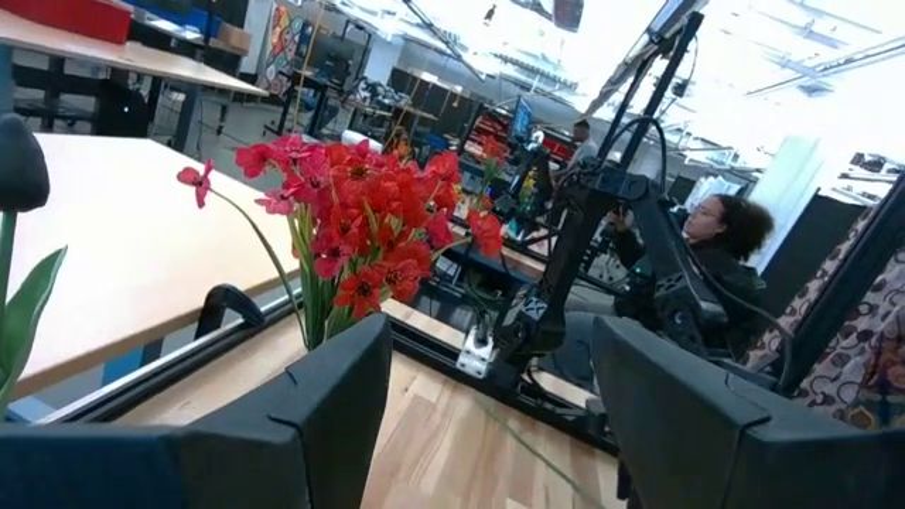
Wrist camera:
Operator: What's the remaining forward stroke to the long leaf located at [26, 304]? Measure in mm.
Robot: 104 millimetres
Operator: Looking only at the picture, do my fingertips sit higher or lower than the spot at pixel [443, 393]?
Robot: higher
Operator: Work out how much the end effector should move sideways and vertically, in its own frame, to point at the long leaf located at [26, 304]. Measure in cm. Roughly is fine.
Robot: 22 centimetres left, then 4 centimetres down
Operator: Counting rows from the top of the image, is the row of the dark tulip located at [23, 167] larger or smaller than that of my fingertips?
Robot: smaller
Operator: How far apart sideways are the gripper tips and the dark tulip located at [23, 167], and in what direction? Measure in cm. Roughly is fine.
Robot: 21 centimetres left
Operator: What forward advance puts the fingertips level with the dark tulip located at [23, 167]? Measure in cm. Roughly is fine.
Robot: 11 centimetres
